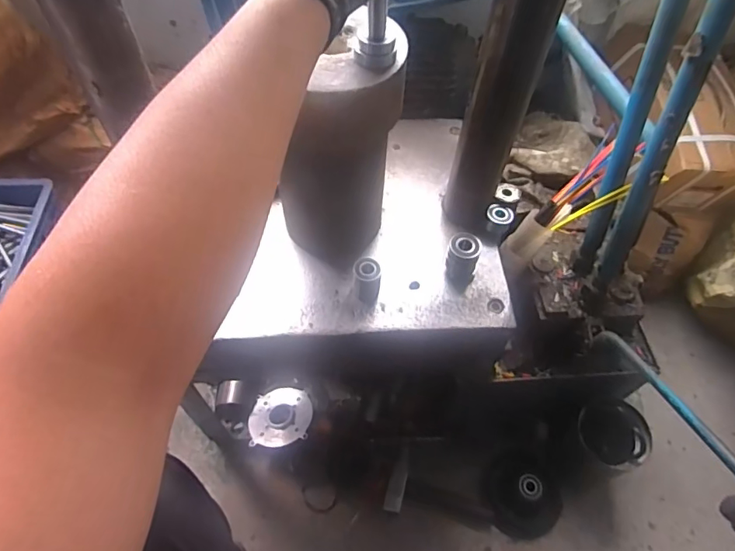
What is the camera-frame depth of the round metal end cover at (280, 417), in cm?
91.8
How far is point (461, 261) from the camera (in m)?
0.596
